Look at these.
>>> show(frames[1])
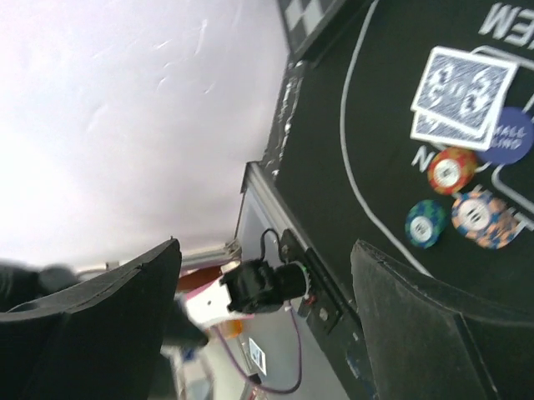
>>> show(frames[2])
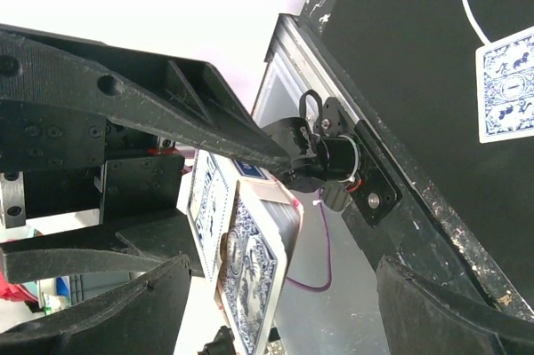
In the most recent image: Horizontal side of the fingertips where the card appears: right
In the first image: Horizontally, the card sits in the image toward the right.
